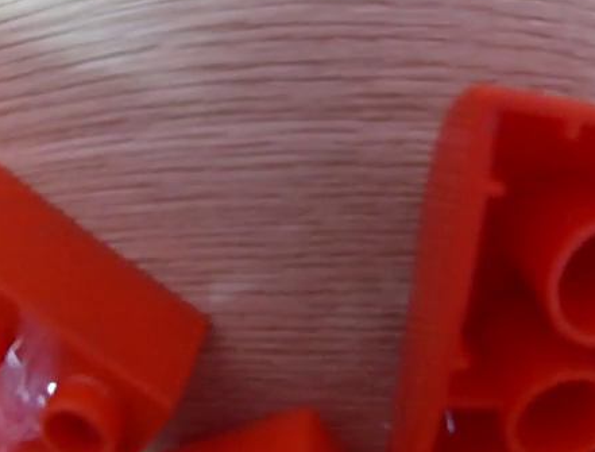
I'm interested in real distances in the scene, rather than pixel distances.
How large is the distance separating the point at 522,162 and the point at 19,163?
0.060 m

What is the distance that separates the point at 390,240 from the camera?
6.9cm

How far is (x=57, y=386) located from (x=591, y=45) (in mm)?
71

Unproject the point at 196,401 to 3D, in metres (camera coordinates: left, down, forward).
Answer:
(0.015, 0.025, 0.079)

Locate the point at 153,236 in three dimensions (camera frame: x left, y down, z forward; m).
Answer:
(0.018, 0.001, 0.071)

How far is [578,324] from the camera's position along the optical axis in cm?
4.6

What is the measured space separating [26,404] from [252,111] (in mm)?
43

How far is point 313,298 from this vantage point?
0.237ft

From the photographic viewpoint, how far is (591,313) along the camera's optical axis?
0.047 m

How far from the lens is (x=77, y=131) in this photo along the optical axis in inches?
2.61

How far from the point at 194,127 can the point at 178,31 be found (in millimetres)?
12

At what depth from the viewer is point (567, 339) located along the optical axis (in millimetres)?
50

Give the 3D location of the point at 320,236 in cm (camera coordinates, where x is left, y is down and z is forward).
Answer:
(-0.3, 0.1, 6.9)

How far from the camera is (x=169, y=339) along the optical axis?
6.5 centimetres

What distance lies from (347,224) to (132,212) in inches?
1.05

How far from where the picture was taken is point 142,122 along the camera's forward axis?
0.065m

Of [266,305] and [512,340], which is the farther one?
[266,305]

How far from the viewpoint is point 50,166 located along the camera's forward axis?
0.068 m
